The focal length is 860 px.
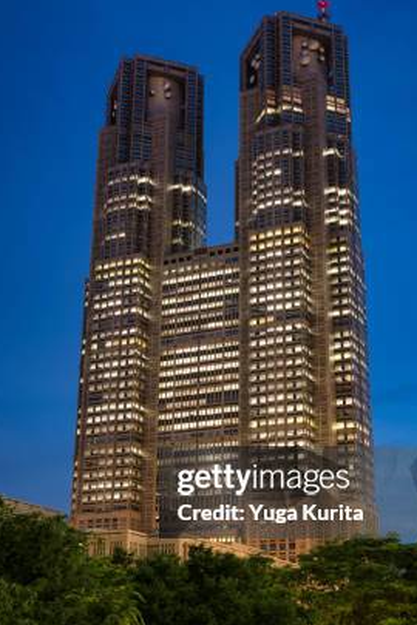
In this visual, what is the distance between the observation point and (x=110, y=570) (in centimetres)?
2865

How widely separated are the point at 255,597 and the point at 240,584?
136 cm

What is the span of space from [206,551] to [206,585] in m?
2.88

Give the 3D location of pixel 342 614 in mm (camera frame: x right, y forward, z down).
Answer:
(7537, 47907, 17097)

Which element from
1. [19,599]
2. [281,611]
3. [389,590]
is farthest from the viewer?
[389,590]

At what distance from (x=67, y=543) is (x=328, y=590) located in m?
28.9

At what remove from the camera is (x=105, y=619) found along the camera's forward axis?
2121 cm

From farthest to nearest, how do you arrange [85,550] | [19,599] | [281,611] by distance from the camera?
[281,611], [85,550], [19,599]

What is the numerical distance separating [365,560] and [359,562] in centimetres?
56

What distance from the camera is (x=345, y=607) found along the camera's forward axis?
152ft

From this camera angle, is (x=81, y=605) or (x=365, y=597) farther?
(x=365, y=597)

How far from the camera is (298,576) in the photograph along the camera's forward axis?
4973cm

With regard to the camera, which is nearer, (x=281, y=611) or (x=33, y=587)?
(x=33, y=587)

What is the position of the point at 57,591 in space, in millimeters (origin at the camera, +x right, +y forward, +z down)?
(-3950, 22506, 7349)

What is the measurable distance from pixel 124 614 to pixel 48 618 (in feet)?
7.79

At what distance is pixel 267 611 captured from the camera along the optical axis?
3176cm

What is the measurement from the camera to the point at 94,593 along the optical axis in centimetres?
2299

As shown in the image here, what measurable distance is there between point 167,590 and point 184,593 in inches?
27.8

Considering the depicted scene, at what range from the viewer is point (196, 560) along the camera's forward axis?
34.9m

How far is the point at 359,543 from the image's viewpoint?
50676 millimetres

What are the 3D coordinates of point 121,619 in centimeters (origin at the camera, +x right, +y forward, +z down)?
(-219, 2146, 773)

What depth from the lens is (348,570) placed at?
47718 mm

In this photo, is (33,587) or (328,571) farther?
(328,571)
